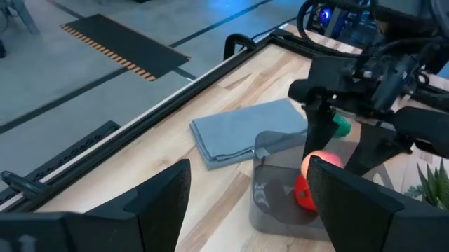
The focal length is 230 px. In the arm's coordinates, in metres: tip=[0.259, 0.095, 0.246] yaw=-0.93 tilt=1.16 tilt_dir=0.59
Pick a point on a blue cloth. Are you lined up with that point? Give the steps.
Blue cloth: pixel (225, 131)
Spot straight below the gripper: below the image
Error right in the image ≈ 0.014 m
Error up in the image ≈ 0.254 m
Image right, in the arm's axes = (cos(yaw), sin(yaw)) = (cos(-0.93), sin(-0.93)) = (0.598, -0.802)
Image up, in the arm's axes = (-sin(yaw), cos(yaw)) = (0.802, 0.598)
Move = error right * image right + error up * image up = 0.014 * (0.598, -0.802) + 0.254 * (0.802, 0.598) = (0.212, 0.141) m
Target = tip + move = (0.259, 0.095) + (0.212, 0.141) = (0.471, 0.236) m
Length of the move = sqrt(0.212^2 + 0.141^2) = 0.255 m
Lined up (within 0.02 m)? 0.255 >= 0.02, so no
